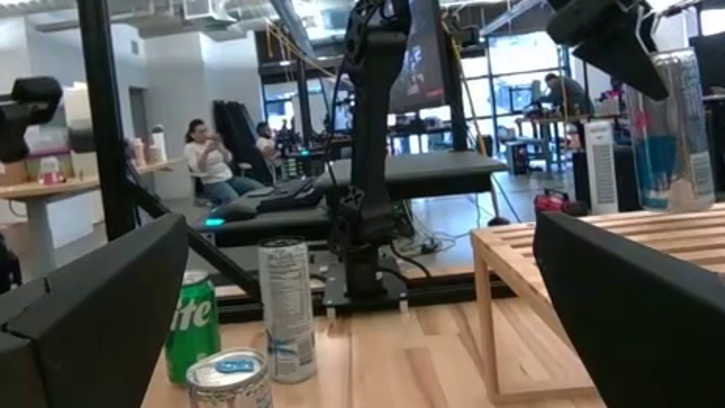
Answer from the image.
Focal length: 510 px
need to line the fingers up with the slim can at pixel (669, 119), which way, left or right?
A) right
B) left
A
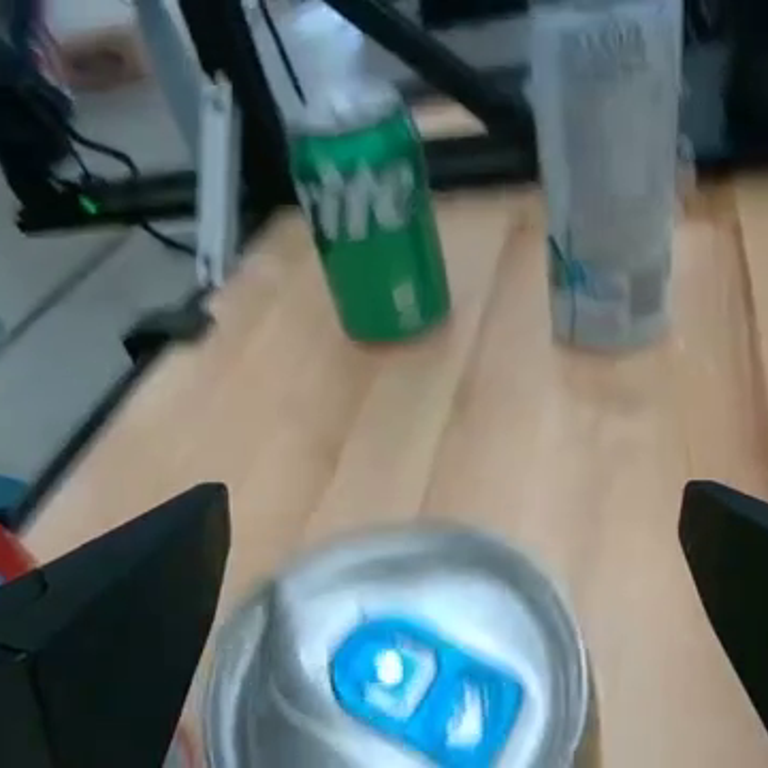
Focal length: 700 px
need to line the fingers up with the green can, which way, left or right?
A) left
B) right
A
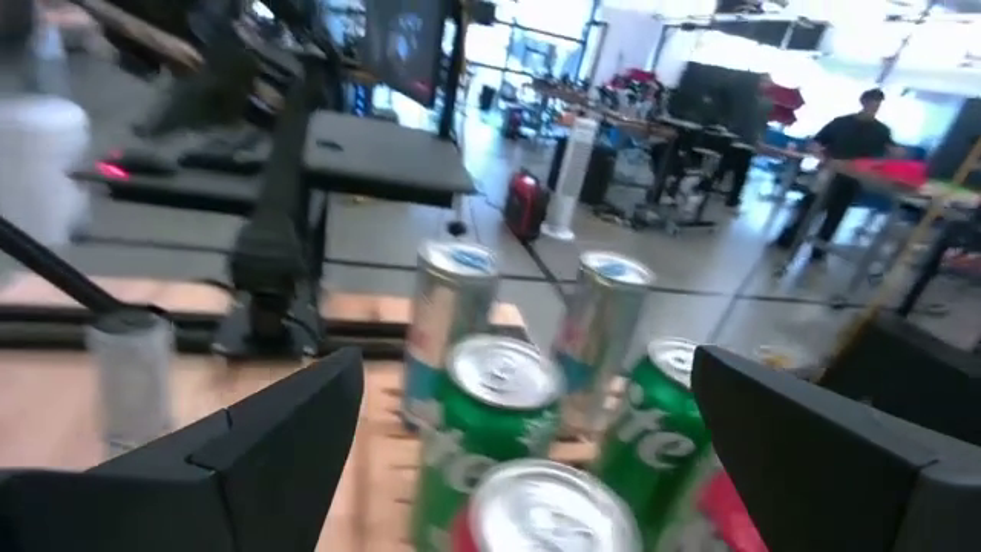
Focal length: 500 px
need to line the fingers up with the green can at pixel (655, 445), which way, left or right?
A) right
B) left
A
